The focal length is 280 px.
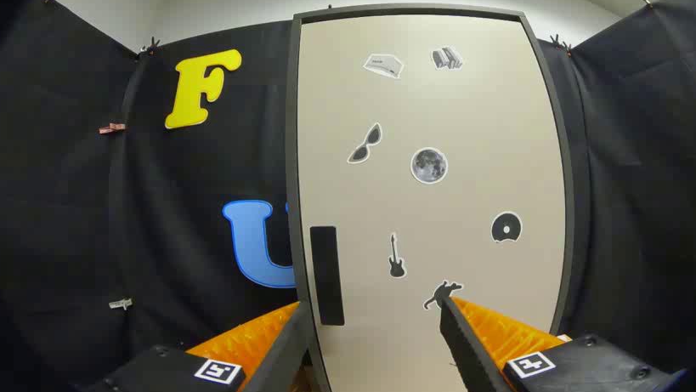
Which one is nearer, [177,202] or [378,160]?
[378,160]

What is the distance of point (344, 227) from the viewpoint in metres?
0.348

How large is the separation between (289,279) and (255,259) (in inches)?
4.83

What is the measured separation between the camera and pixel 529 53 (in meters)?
0.296

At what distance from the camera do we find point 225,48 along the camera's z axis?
31.84 inches

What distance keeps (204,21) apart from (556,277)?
1.458 m

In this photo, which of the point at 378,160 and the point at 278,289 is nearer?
the point at 378,160

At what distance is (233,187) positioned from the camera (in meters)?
0.795

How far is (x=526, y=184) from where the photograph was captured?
30.4 centimetres

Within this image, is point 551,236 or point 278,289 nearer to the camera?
point 551,236

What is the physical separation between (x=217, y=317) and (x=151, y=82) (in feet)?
3.327

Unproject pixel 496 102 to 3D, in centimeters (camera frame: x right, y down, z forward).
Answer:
(19.2, -14.0, 30.9)

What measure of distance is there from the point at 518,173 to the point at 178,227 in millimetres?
918

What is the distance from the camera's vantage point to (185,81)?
2.633 ft

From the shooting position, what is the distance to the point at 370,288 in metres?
0.345

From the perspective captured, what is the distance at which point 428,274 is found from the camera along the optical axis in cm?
33.0

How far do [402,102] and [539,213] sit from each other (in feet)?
0.809

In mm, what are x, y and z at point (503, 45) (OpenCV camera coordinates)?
(223, -254, 303)

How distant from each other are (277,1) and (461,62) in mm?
998

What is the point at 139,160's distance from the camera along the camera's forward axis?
780 mm

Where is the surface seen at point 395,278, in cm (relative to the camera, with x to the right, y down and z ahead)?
(5.9, 12.1, 33.9)
